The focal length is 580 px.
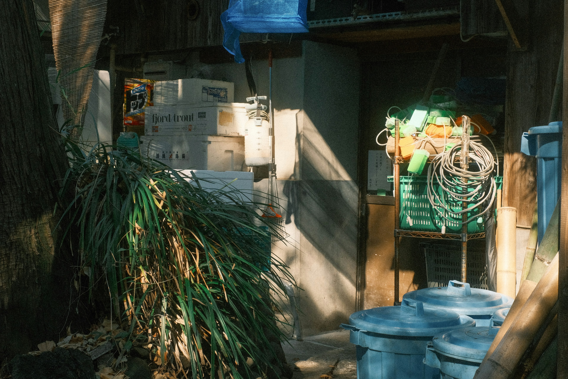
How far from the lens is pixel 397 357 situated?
3.32m

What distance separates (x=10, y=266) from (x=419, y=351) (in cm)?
236

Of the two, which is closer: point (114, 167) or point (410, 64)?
point (114, 167)

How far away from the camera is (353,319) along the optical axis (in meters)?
3.46

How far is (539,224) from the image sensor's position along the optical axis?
9.81 feet

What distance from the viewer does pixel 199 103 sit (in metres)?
6.80

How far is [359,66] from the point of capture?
7.30 m

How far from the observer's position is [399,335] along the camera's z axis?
3270 millimetres

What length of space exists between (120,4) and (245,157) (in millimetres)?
3286

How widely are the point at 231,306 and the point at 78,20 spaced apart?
2.60m

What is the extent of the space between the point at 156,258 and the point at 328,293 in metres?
3.95

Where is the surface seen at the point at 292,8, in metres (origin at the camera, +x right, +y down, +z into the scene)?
(0.08, -1.63, 5.22)

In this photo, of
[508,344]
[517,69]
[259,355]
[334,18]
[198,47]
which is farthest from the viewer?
[198,47]

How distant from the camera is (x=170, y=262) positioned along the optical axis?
11.2 ft

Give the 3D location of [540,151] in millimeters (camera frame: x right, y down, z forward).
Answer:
(1280, -191, 2887)

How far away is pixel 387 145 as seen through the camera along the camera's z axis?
5.95 meters

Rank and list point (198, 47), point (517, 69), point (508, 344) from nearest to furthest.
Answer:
point (508, 344), point (517, 69), point (198, 47)

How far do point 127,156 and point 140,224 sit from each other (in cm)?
75

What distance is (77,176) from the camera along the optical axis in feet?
12.1

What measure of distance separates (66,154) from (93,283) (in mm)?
906

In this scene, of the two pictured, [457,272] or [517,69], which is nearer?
[517,69]

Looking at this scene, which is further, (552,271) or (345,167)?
(345,167)

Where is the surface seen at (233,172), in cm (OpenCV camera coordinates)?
(-51, -17, 584)
